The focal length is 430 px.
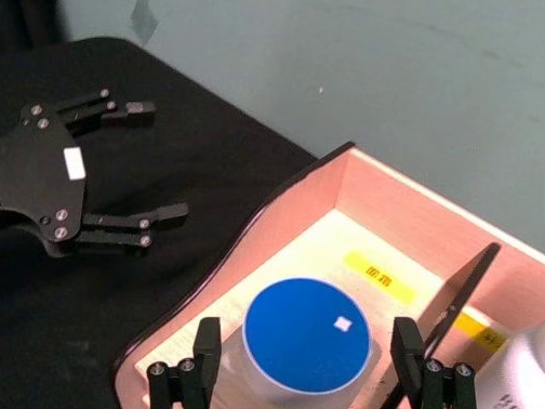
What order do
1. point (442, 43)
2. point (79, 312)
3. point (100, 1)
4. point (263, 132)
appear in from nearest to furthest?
point (79, 312) → point (442, 43) → point (263, 132) → point (100, 1)

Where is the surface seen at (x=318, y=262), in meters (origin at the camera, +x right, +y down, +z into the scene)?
(0.030, 0.037, 0.276)

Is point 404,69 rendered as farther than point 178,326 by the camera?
Yes

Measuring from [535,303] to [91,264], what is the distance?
0.323 meters

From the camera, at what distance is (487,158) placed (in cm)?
36.9

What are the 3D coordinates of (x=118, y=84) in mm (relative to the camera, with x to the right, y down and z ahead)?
(-209, -162, 580)

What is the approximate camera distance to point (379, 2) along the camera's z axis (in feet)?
1.227

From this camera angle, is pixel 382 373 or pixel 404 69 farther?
pixel 404 69

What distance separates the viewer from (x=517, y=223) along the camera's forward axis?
377mm

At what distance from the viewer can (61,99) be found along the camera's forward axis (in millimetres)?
536

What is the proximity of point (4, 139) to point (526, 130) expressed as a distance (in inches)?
14.46

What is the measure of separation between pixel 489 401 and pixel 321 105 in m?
0.363

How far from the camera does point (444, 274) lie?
27.1cm

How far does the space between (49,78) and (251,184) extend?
330 mm

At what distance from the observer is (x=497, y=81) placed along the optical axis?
1.099 ft

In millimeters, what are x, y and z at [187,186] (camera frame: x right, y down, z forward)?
(-87, -19, 444)

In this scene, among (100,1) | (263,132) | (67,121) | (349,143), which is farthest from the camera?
(100,1)

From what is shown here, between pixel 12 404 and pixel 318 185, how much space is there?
0.236 m

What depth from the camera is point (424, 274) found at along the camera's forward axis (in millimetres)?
276

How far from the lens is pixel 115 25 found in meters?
0.699

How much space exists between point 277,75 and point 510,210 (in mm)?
290

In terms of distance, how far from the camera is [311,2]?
1.388 ft

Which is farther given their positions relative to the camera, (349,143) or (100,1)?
(100,1)
